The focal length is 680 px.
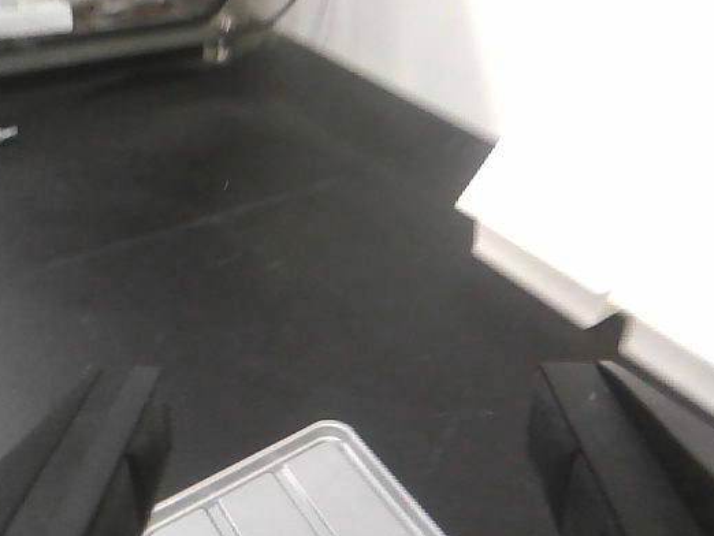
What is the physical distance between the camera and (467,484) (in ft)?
1.39

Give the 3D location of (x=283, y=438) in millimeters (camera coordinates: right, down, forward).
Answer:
(-47, 109, 444)

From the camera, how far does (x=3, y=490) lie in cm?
8.2

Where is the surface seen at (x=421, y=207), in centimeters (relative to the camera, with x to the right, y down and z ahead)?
(6.7, -6.3, 70.2)

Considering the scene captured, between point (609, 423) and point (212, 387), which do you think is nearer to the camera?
point (609, 423)

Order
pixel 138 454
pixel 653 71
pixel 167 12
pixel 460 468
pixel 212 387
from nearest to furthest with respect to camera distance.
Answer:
pixel 138 454, pixel 460 468, pixel 212 387, pixel 653 71, pixel 167 12

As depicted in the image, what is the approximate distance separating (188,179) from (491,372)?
385 mm

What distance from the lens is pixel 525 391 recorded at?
1.618ft

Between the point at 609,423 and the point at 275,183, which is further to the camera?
the point at 275,183

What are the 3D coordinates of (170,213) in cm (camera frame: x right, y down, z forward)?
(-18.0, -5.2, 65.6)

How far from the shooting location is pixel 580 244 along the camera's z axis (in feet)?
1.72

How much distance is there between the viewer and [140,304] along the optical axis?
1.780 feet

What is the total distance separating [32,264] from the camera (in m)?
0.57

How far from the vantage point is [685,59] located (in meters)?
0.64

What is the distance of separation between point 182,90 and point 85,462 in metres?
0.89

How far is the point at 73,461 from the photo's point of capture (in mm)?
88

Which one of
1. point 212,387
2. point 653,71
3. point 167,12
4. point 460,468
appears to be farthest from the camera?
point 167,12

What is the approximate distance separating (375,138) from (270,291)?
331 mm

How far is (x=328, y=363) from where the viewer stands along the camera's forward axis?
19.85 inches

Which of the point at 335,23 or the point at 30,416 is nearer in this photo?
the point at 30,416

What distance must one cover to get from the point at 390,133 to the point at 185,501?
56.2 centimetres

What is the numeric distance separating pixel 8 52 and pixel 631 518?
0.88m

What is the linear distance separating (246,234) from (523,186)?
254 millimetres
